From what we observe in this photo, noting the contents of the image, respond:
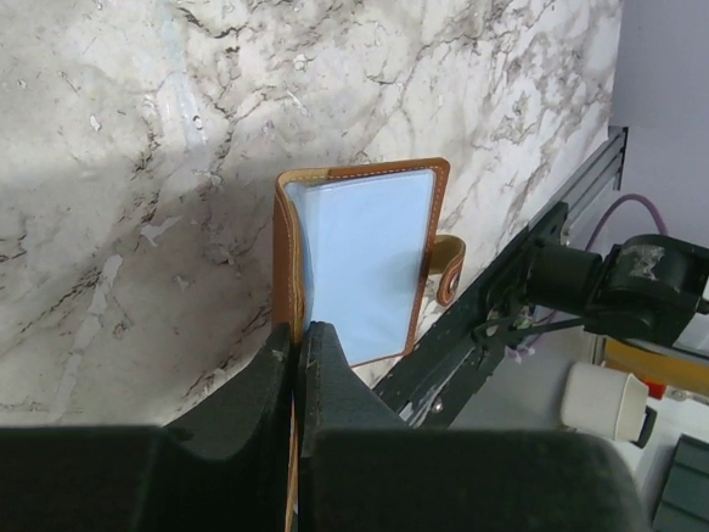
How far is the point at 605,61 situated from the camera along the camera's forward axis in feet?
1.976

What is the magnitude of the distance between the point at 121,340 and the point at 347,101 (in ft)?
0.510

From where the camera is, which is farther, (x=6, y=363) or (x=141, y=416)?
(x=141, y=416)

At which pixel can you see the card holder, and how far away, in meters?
(366, 256), 0.218 meters

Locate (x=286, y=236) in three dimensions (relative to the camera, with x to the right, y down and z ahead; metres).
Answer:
(-0.021, -0.009, 0.158)

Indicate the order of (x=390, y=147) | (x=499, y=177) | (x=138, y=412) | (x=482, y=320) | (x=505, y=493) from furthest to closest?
(x=482, y=320), (x=499, y=177), (x=390, y=147), (x=138, y=412), (x=505, y=493)

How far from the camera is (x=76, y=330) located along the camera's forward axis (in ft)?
0.582

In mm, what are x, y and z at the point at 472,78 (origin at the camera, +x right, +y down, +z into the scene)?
(80, -127, 362)

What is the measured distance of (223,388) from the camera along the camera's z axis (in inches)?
3.66

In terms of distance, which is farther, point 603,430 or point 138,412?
point 603,430

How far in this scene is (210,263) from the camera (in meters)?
0.219

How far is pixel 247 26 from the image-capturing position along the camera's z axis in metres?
0.205

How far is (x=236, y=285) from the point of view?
23.4 centimetres

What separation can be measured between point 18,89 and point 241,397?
0.397 ft

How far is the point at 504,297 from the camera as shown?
0.493 meters

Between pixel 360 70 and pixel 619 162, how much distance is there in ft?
1.963

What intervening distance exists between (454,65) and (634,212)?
0.536m

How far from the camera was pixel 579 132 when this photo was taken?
58.4 cm
